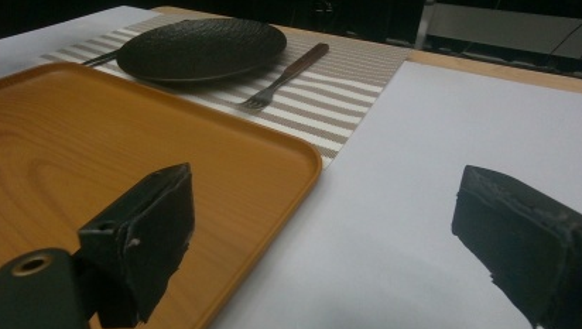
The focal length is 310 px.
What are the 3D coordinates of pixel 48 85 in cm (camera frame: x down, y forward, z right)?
(-9.1, 35.2, -27.9)

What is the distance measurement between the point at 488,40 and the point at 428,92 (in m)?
1.488

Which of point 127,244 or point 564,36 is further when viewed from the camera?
point 564,36

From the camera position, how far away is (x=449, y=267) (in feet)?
0.586

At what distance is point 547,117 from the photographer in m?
0.292

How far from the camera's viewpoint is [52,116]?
0.303 m

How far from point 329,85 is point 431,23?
1531 millimetres

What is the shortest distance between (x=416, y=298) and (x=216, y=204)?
0.449ft

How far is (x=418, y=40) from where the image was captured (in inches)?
60.93

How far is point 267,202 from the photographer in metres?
0.215

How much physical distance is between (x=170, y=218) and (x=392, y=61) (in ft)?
1.270

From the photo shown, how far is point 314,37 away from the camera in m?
0.460

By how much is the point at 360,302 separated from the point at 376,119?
18.2cm

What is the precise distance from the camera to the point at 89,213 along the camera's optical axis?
0.210m

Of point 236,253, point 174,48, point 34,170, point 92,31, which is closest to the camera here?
point 236,253

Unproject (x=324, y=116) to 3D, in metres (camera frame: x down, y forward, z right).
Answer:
(-0.047, 0.299, 0.032)

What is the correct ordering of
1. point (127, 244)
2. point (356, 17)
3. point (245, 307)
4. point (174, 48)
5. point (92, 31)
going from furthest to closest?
point (356, 17) → point (92, 31) → point (174, 48) → point (245, 307) → point (127, 244)

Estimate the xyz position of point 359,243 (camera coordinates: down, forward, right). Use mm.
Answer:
(49, 192, 43)

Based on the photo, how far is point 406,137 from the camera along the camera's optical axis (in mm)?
273

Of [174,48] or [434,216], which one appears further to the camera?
[174,48]

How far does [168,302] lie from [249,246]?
53mm

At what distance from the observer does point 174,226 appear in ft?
0.249

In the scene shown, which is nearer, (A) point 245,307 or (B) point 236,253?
(A) point 245,307
